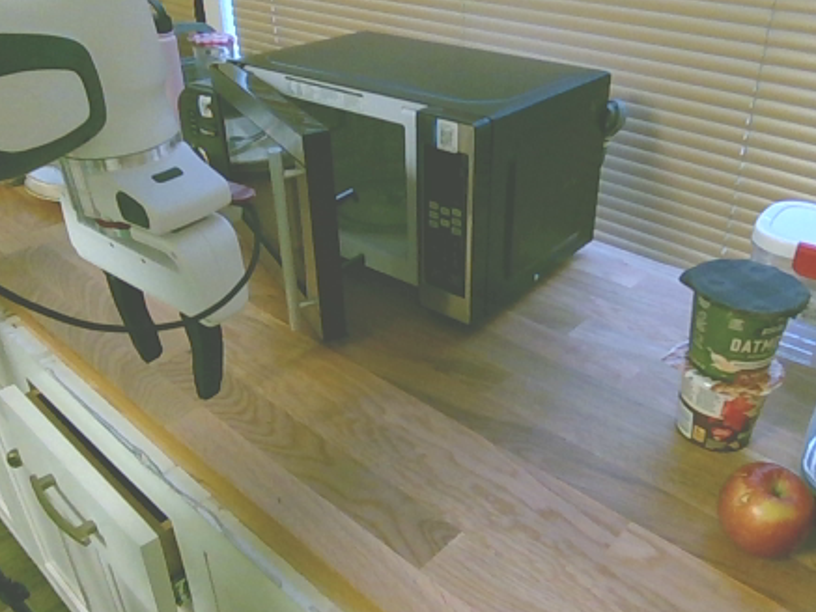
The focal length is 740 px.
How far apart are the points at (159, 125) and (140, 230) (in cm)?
7.4
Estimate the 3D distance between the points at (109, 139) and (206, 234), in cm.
8.8
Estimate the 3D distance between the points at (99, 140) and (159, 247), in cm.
8.4
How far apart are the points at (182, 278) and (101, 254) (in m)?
0.116
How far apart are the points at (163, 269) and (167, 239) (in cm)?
4.8
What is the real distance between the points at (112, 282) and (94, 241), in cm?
4.4
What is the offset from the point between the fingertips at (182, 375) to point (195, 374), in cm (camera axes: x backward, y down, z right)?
4.6, -0.7, 2.7
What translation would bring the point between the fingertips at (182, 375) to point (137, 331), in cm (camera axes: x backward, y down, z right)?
0.3, -3.9, -3.8
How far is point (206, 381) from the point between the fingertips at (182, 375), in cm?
5.5
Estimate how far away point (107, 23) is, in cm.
46.6
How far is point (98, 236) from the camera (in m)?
0.593
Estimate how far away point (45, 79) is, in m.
0.430
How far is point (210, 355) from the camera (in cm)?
59.8
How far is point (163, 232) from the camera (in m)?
0.496
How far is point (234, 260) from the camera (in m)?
0.533
